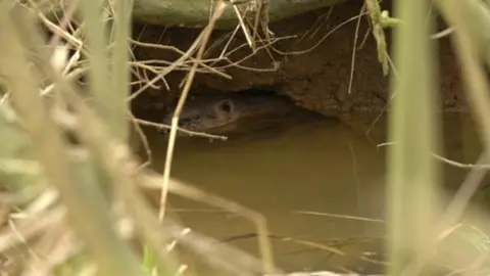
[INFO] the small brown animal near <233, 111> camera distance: 2.0 m
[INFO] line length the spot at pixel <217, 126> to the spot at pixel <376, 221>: 0.5 m
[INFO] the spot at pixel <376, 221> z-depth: 1.6 m
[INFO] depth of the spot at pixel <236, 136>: 2.0 m
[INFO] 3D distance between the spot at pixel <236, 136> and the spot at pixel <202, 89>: 0.1 m
